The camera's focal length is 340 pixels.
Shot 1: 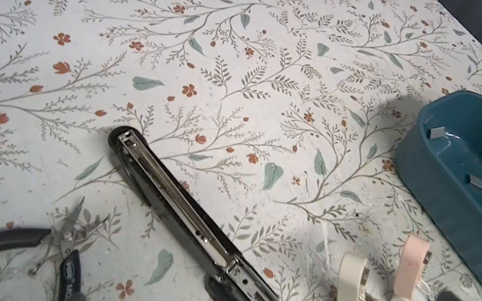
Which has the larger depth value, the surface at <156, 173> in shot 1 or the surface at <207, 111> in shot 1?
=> The surface at <207, 111> in shot 1
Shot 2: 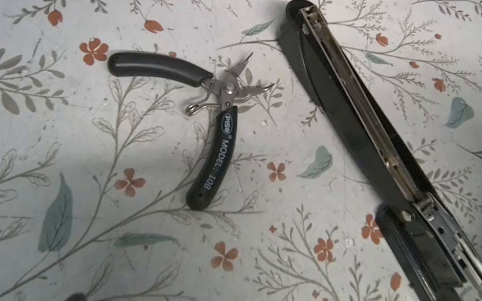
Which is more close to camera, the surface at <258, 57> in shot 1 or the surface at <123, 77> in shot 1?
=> The surface at <123, 77> in shot 1
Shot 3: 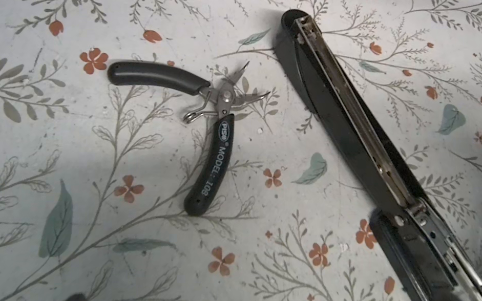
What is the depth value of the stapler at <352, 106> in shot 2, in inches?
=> 8.1 inches
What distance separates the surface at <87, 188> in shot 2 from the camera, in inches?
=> 7.3 inches
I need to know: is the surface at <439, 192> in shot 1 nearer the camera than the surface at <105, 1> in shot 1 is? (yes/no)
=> Yes
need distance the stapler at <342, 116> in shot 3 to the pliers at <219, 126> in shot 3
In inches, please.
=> 3.1 inches
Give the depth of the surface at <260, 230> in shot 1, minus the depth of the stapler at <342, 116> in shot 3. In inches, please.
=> 4.1 inches
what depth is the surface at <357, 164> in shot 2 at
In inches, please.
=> 8.8 inches
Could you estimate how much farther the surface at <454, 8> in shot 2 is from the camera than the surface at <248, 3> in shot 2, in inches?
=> 1.9 inches
